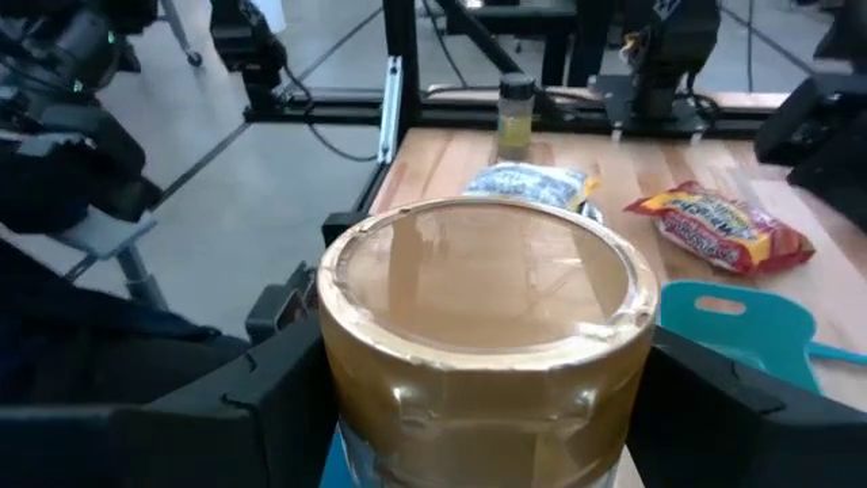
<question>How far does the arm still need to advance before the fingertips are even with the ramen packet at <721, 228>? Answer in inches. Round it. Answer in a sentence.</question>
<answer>Moving straight along its axis, the tool tip reaches the level of the ramen packet at <721, 228> after 11 inches.</answer>
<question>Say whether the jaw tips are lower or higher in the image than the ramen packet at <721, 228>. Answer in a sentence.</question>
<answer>The jaw tips are lower in the image.</answer>
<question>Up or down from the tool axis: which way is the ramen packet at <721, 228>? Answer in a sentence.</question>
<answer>To aim directly at the ramen packet at <721, 228>, the end effector must shift, in its own frame, down.</answer>
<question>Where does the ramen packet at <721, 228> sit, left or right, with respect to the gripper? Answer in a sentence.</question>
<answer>The ramen packet at <721, 228> is positioned to the gripper's right.</answer>
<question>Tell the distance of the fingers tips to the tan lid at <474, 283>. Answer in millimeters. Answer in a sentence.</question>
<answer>The tan lid at <474, 283> sits 21 millimeters from the gripper's fingertips.</answer>
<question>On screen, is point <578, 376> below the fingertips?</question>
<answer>Yes.</answer>
